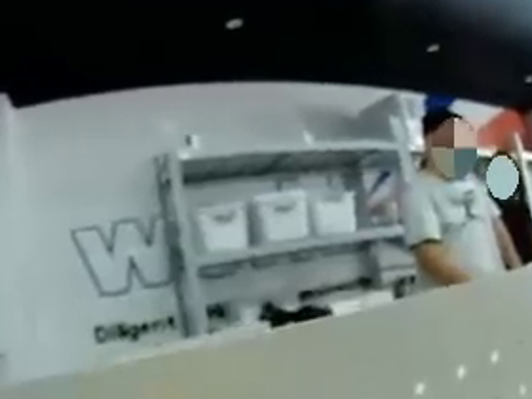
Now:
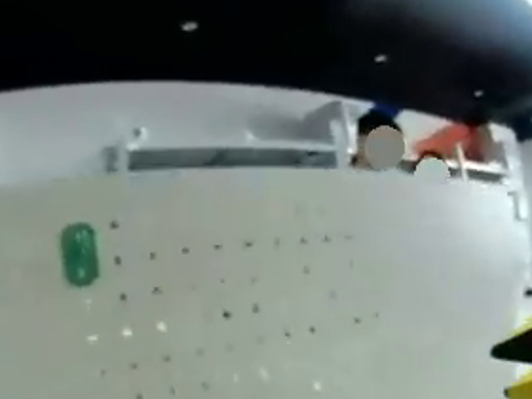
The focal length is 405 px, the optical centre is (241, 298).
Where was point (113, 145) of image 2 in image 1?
[162, 155]
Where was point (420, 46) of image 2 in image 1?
[470, 33]
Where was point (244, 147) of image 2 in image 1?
[302, 150]
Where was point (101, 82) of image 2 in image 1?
[142, 88]
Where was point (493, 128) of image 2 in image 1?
out of view
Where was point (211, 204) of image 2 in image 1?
[454, 351]
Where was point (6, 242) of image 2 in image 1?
out of view
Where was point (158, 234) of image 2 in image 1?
out of view
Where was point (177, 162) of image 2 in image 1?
[232, 169]
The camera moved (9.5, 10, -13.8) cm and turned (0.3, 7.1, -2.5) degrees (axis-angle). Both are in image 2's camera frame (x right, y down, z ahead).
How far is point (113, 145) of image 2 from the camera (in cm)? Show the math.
Match in image 1: (162, 155)
Lens distortion: too large to triangulate
Depth by eye ≈ 254.5 cm
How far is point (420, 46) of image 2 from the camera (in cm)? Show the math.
Match in image 1: (470, 33)
Lens distortion: too large to triangulate
Depth by eye ≈ 258.2 cm
